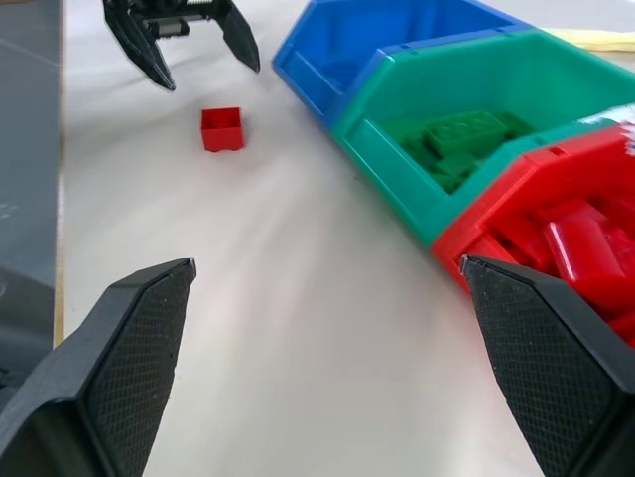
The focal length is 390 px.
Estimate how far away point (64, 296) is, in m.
0.23
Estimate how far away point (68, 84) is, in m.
0.39
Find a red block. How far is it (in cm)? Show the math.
Position in the image: (221, 124)
Opposite edges: (220, 108), (223, 149)
Size in pixels = sqrt((223 - 220)^2 + (149 - 108)^2) = 41 px
Real size: about 3.2 cm
Distance = focal length * real size / size in pixels = 390 * 3.2 / 41 = 30.4 cm
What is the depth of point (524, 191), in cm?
19.4
